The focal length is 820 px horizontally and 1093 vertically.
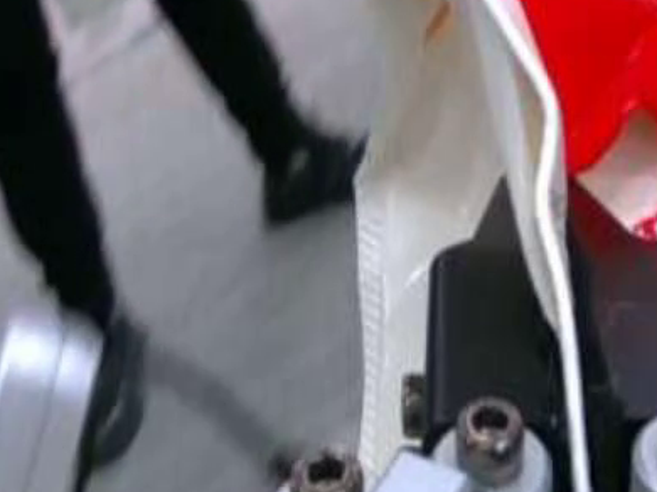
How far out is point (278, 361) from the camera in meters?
1.201

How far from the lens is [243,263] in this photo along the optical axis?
1433mm

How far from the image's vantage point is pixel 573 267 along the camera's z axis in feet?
0.365

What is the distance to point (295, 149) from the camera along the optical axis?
4.512ft

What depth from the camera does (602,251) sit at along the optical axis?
112mm

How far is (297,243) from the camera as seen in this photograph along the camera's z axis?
1389 mm

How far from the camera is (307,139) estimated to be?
4.545ft

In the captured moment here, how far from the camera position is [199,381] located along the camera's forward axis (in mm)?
1264

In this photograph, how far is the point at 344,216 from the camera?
1374mm
